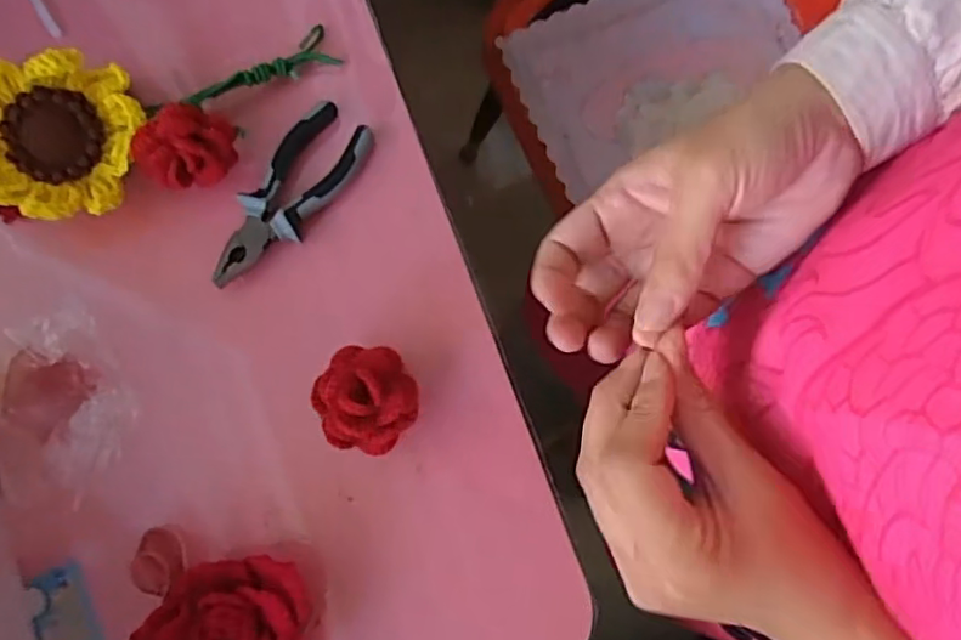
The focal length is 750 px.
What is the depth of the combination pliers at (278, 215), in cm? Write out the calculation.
Opposite edges: (361, 124), (219, 287)
Real size across the view ≈ 15.5 cm
Apparent size = √((361 − 219)² + (287 − 124)²) = 216 px
Distance = focal length × real size / apparent size = 750 × 15.5 / 216 = 53.8 cm
